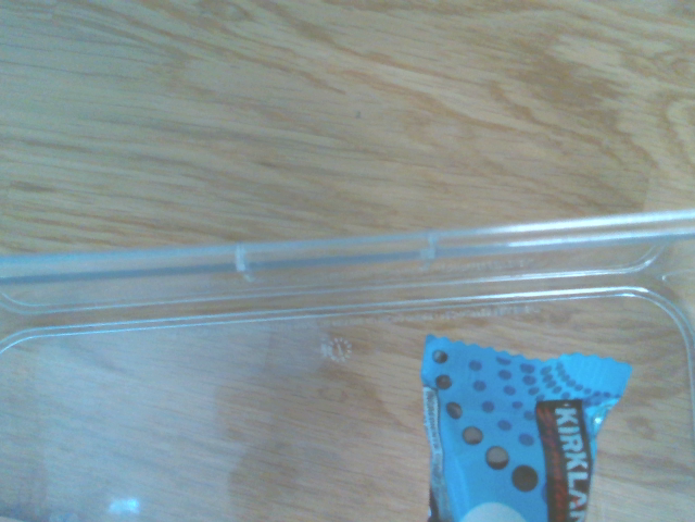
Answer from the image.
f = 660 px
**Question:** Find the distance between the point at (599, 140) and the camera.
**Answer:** The point at (599, 140) lies at roughly 21.1 cm from the camera.

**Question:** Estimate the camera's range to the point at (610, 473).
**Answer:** The point at (610, 473) sits 20.6 cm from the camera.

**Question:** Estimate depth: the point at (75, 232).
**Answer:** The distance from the camera to the point at (75, 232) is 20.3 cm.

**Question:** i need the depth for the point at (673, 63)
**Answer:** The picture puts the point at (673, 63) at a depth of 21.4 cm.

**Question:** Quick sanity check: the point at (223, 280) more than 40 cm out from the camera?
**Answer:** nope

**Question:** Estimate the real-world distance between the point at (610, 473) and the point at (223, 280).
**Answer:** Measured point to point, the point at (610, 473) and the point at (223, 280) are 13.4 cm apart.

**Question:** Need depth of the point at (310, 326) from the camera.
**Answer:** The range from the camera to the point at (310, 326) is 20.5 cm.

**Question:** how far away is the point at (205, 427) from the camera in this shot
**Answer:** The point at (205, 427) sits 20.2 cm from the camera.

